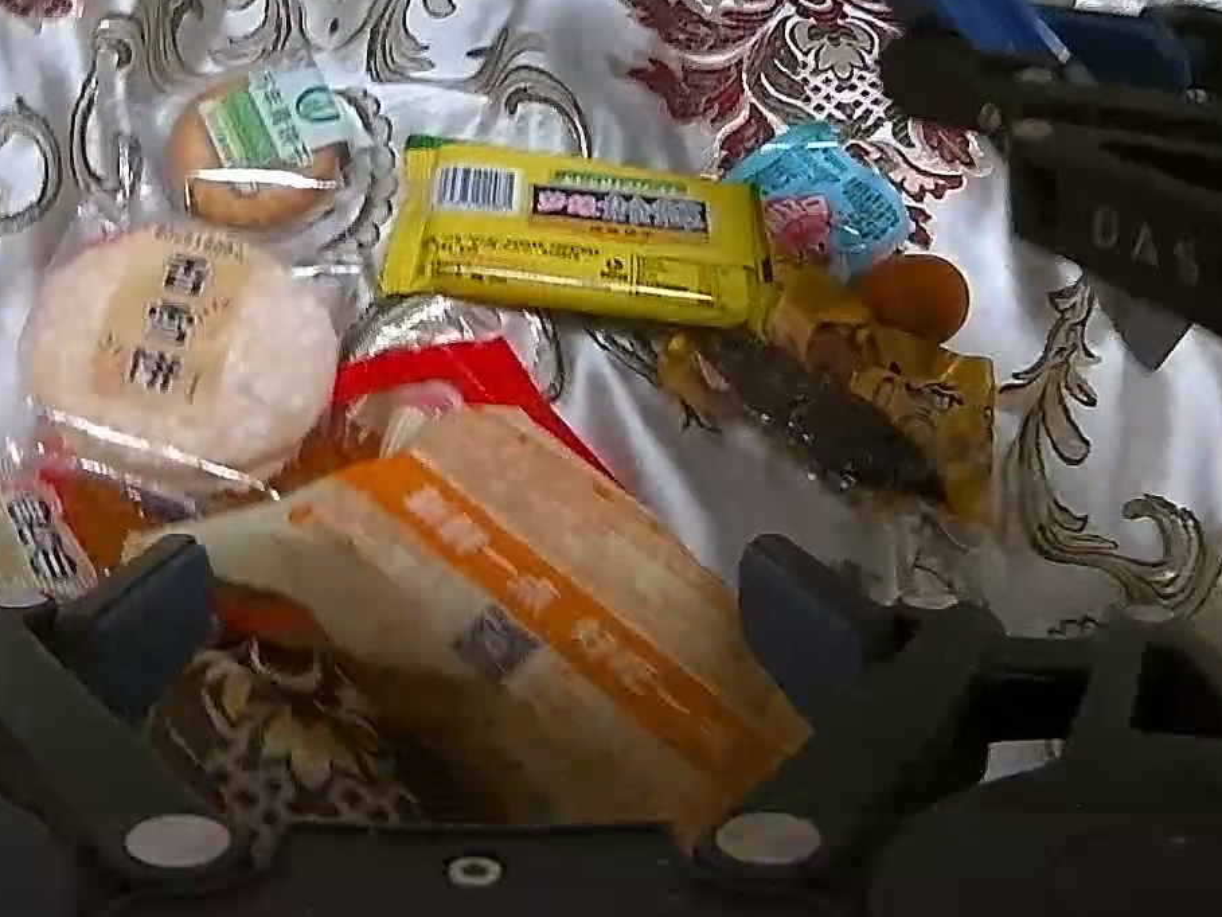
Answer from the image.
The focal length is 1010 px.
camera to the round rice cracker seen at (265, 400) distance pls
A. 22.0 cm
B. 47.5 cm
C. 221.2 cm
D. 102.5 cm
A

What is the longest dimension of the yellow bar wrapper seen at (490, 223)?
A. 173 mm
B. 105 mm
B

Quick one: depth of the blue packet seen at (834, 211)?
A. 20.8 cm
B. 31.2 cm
B

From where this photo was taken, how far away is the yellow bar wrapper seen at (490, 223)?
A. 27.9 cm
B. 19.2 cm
A

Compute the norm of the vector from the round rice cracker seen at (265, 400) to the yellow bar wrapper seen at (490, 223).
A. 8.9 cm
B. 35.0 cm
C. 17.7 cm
A

